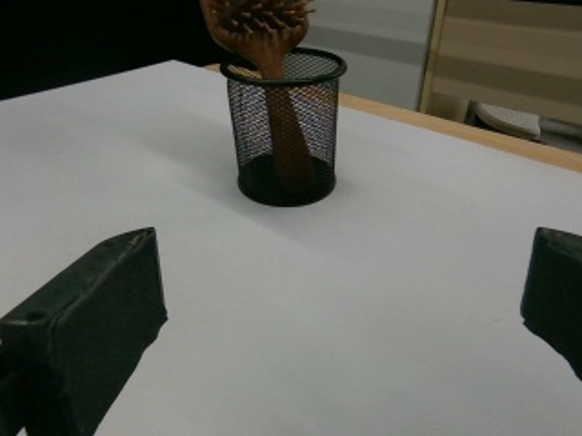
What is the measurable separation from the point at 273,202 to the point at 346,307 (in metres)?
0.114

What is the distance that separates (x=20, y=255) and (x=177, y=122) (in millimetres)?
230

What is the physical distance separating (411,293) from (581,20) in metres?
1.282

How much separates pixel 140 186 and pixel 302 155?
0.142 m

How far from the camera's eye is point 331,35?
5.168 ft

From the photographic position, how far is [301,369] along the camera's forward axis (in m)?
0.191

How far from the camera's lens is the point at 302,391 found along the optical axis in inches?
7.14

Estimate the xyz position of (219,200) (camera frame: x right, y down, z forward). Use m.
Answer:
(-0.056, -0.014, 0.315)

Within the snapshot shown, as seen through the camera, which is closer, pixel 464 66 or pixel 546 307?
pixel 546 307

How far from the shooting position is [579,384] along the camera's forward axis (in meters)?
0.180

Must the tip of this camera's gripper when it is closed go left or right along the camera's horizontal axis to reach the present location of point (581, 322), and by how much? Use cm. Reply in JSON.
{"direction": "right", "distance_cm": 4.3}

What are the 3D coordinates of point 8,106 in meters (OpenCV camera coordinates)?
(-0.344, -0.137, 0.493)

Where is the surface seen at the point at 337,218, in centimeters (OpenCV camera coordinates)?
(3.5, 0.1, 29.2)

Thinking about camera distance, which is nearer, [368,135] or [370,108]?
[368,135]

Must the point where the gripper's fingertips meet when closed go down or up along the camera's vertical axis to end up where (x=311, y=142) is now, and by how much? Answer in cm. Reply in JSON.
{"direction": "up", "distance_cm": 6.1}

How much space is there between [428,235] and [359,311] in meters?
0.091

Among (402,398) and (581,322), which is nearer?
(581,322)

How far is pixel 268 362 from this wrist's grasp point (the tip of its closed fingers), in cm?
10.7

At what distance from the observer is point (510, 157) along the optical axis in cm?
37.1

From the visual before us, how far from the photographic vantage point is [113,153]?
15.12 inches

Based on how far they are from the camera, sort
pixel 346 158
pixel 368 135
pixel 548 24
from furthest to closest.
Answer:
1. pixel 548 24
2. pixel 368 135
3. pixel 346 158

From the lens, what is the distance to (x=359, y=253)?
26.1cm

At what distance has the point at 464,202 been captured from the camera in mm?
308

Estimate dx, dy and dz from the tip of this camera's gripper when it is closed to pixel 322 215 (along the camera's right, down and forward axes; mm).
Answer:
(11, -8, 185)

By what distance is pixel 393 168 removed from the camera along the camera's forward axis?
1.169ft

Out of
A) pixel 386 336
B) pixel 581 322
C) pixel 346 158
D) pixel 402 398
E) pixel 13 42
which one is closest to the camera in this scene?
pixel 581 322

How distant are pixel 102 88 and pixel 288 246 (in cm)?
42.9
